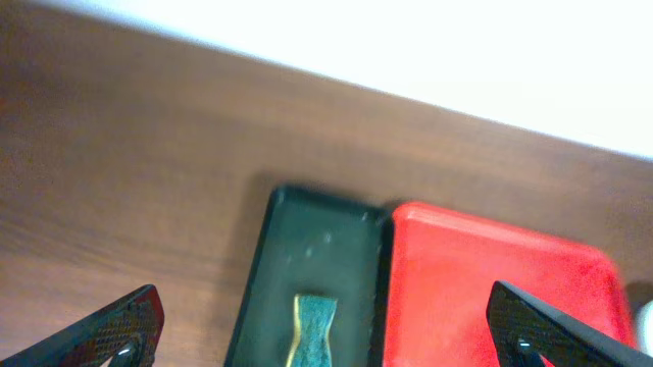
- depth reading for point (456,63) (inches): 22.8
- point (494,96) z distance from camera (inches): 25.0
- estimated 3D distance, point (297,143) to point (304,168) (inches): 1.9
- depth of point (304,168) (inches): 21.4
